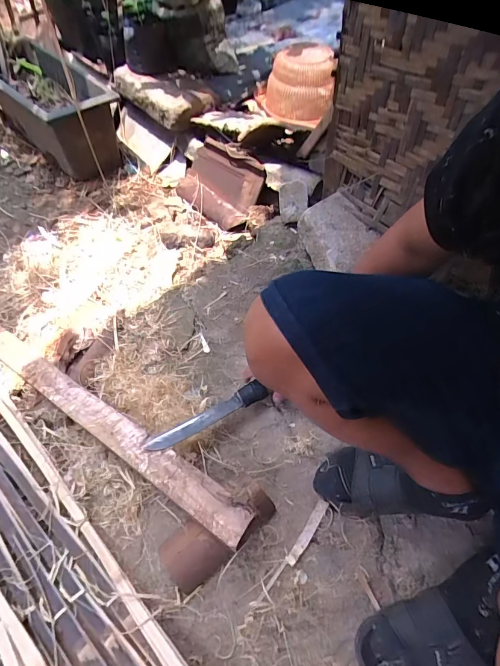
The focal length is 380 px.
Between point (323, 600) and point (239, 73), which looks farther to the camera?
point (239, 73)

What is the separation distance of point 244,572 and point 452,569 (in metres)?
0.305

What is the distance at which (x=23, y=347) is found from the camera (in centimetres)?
86.5

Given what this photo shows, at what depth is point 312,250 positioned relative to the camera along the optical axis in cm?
88.8

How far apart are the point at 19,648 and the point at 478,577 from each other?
2.093ft

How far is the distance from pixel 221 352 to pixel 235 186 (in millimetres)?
566

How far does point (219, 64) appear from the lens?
1.268 meters

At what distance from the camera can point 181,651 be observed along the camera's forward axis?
20.92 inches

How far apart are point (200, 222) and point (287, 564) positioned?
91.8 centimetres

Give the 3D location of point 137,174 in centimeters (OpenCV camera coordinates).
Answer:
(-37.4, -52.6, 127.2)

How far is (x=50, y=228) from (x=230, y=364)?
0.747 metres

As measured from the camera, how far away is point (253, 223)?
1073mm

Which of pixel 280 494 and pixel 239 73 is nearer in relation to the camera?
pixel 280 494

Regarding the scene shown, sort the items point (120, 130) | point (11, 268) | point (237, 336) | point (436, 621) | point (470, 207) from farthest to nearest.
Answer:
point (120, 130), point (11, 268), point (237, 336), point (436, 621), point (470, 207)

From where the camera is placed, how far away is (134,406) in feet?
2.383

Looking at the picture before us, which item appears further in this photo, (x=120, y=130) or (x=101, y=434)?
(x=120, y=130)

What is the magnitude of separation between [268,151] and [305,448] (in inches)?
36.90

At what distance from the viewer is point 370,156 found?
0.810 metres

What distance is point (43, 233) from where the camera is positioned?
1114mm

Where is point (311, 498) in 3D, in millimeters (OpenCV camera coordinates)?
(101, 273, 629)

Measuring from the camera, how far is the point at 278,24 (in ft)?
5.504

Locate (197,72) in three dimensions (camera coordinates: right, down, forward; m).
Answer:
(-0.171, -0.846, 1.241)

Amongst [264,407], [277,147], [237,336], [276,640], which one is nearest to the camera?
[276,640]
